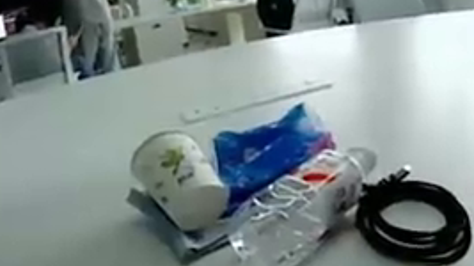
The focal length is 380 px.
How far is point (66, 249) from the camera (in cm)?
34.0
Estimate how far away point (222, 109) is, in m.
0.659
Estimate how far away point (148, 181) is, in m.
0.342
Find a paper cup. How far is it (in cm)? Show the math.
Position in the image: (171, 164)
Edge pixels: (147, 139), (217, 219)
Size in the image = sqrt((217 - 147)^2 + (219 - 139)^2) = 106 px
Real size: about 10.0 cm
Depth = focal length * real size / size in the image = 380 * 10.0 / 106 = 35.8 cm
